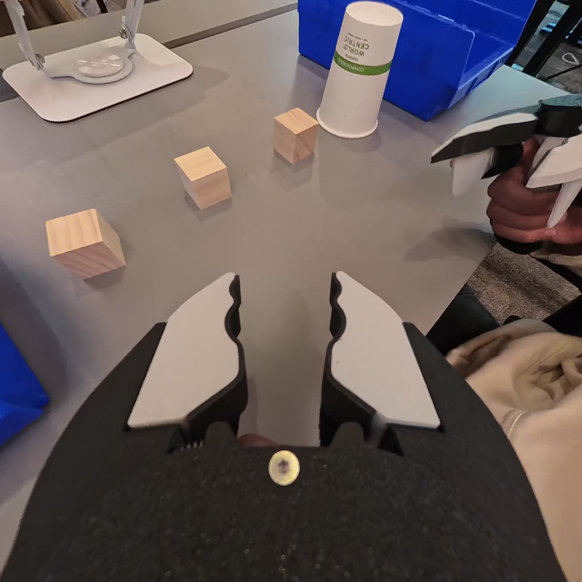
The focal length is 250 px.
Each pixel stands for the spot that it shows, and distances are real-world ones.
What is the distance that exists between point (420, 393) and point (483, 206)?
34.0 cm

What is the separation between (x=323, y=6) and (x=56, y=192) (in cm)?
44.2

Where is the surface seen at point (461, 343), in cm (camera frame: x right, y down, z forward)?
(25.0, 7.8, 37.1)

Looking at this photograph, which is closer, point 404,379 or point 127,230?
point 404,379

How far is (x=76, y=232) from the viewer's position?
20.6cm

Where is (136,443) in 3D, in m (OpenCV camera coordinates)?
(-0.035, 0.034, 0.056)

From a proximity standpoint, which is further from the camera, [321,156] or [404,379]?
[321,156]

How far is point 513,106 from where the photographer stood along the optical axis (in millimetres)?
422

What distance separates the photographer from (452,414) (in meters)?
0.06

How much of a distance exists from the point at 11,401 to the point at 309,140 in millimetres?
348

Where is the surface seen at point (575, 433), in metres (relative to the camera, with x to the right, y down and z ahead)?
(0.236, 0.118, 0.210)

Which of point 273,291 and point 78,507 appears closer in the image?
point 78,507

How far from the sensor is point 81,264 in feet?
0.70

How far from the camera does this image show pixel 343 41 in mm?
284

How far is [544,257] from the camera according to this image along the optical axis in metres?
0.30

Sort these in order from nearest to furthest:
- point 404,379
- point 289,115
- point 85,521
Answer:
point 85,521 → point 404,379 → point 289,115

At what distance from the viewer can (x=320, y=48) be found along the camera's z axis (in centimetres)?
41.7

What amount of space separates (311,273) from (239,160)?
0.18 metres

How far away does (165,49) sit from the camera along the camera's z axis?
0.42 meters

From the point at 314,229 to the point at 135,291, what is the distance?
0.19 meters

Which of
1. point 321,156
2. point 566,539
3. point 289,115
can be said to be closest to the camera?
point 566,539

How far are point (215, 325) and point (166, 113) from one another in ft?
1.28

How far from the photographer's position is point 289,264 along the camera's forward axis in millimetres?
253
